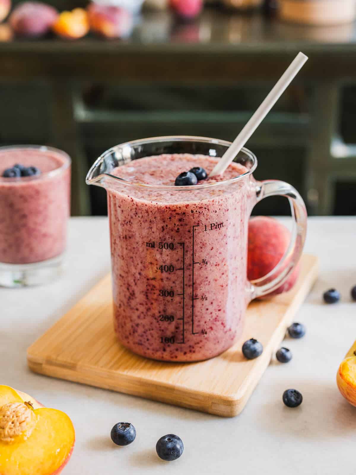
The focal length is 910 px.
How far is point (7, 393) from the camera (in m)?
0.57
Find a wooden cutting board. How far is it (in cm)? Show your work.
Pixel: (165, 380)
Edge pixels: (29, 361), (279, 345)
Apparent size = √((279 - 29)² + (361 - 345)²) = 251 px
Real size ≈ 17.8 cm
Distance from the camera = focal length · real size / apparent size = 910 · 17.8 / 251 = 64.5 cm
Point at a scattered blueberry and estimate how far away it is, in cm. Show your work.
Pixel: (169, 447)
Edge pixels: (157, 453), (182, 442)
Apparent size = √((182 - 157)² + (453 - 442)²) = 27 px
Real size ≈ 1.7 cm
Distance from the camera = focal length · real size / apparent size = 910 · 1.7 / 27 = 57.3 cm
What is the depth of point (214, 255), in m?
0.62
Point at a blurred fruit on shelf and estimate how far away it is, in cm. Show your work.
Pixel: (110, 21)
Edge pixels: (87, 14), (132, 27)
Apparent size = √((132 - 87)² + (27 - 14)²) = 47 px
Real size ≈ 6.9 cm
Distance from the camera = focal length · real size / apparent size = 910 · 6.9 / 47 = 133.6 cm
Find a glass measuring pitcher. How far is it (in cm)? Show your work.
Pixel: (185, 248)
Edge pixels: (181, 138), (189, 360)
Apparent size = √((189 - 181)² + (360 - 138)²) = 222 px
Real size ≈ 15.4 cm
Distance from the camera = focal length · real size / apparent size = 910 · 15.4 / 222 = 63.1 cm
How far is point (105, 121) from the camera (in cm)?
139.8
